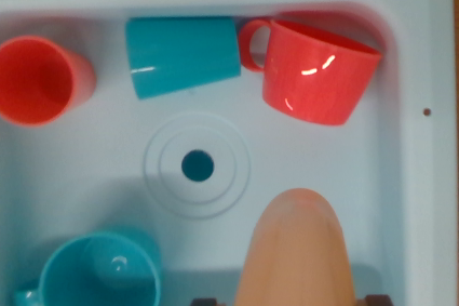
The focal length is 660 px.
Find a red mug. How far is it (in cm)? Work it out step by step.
Pixel: (318, 71)
Edge pixels: (287, 114), (315, 29)
Span in pixels = √((315 − 287)² + (114 − 29)²) = 89 px
Real span ≈ 4.4 cm
Distance from the camera = focal length × real span / span in pixels = 660 × 4.4 / 89 = 32.6 cm
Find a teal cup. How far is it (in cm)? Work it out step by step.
Pixel: (97, 293)
Edge pixels: (30, 288), (160, 288)
Span in pixels = 160 − 30 = 130 px
Real span ≈ 6.3 cm
Distance from the camera = focal length × real span / span in pixels = 660 × 6.3 / 130 = 32.0 cm
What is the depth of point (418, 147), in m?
0.304
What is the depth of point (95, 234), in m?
0.321
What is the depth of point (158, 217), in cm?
36.3
